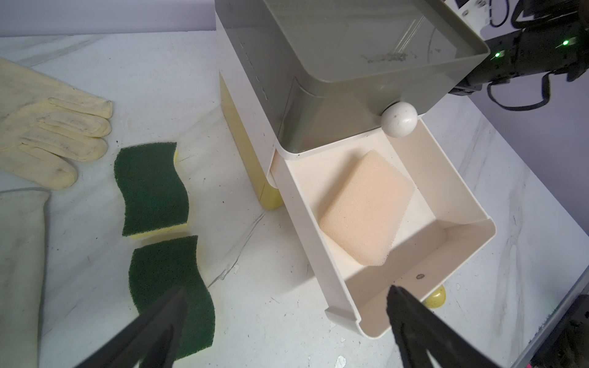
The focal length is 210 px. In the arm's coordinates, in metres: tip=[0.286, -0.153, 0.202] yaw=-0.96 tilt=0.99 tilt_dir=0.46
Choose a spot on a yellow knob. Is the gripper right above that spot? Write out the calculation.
Yellow knob: pixel (436, 298)
Spot straight below the gripper: (255, 301)
Offset right in the image ≈ 0.169 m
Offset up in the image ≈ 0.000 m
Image right, in the arm's axes = (cos(yaw), sin(yaw)) = (cos(-0.96), sin(-0.96)) = (0.574, -0.819)
Image up, in the arm's axes = (-sin(yaw), cos(yaw)) = (0.819, 0.574)
Move = offset right * image right + offset up * image up = 0.169 * (0.574, -0.819) + 0.000 * (0.819, 0.574) = (0.097, -0.138) m
Goal = tip + move = (0.286, -0.153) + (0.097, -0.138) = (0.383, -0.291) m
Length of the move = sqrt(0.097^2 + (-0.138)^2) = 0.169 m
Lined up (within 0.02 m)? 0.169 >= 0.02, so no
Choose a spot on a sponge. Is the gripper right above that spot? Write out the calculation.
Sponge: pixel (360, 220)
Spot straight below the gripper: (255, 301)
Offset right in the image ≈ 0.099 m
Offset up in the image ≈ 0.070 m
Image right, in the arm's axes = (cos(yaw), sin(yaw)) = (cos(-0.96), sin(-0.96)) = (0.574, -0.819)
Image up, in the arm's axes = (-sin(yaw), cos(yaw)) = (0.819, 0.574)
Move = offset right * image right + offset up * image up = 0.099 * (0.574, -0.819) + 0.070 * (0.819, 0.574) = (0.114, -0.041) m
Goal = tip + move = (0.286, -0.153) + (0.114, -0.041) = (0.400, -0.194) m
Length of the move = sqrt(0.114^2 + (-0.041)^2) = 0.121 m
Lined up (within 0.02 m)? 0.121 >= 0.02, so no
